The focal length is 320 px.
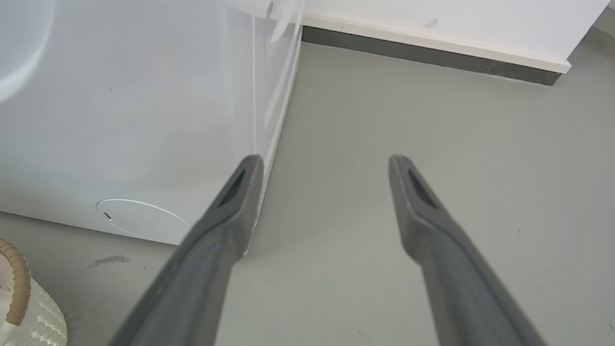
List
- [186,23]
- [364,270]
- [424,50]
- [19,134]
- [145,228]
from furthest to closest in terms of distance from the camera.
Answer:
1. [424,50]
2. [364,270]
3. [145,228]
4. [19,134]
5. [186,23]

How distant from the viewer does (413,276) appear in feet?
1.554

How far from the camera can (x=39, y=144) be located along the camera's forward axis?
0.942 feet

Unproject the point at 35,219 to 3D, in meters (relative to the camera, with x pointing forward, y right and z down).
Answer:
(0.459, -0.382, 0.065)

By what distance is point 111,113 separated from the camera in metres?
0.240

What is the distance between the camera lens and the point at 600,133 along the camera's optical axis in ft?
2.317

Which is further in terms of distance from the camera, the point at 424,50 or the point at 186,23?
the point at 424,50

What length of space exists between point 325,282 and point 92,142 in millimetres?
332

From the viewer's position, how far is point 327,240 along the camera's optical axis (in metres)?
0.498

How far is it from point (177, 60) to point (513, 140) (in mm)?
707

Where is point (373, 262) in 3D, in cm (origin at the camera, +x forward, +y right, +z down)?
(48.3, 9.8, 13.2)

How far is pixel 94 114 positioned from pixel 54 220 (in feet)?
0.903

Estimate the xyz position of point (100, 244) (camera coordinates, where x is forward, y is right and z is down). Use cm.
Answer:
(45.6, -28.5, 9.8)

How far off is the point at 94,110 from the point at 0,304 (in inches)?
12.93

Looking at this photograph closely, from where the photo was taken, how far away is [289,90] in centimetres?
65.2

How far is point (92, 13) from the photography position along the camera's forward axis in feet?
0.570

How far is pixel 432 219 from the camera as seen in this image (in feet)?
0.276

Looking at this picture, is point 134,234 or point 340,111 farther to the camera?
point 340,111

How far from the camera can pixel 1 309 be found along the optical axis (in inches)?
15.35

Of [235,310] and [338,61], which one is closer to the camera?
[235,310]

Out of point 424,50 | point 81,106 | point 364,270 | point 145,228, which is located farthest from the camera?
point 424,50

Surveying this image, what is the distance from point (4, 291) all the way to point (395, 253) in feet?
1.651

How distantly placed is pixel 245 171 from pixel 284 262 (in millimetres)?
393
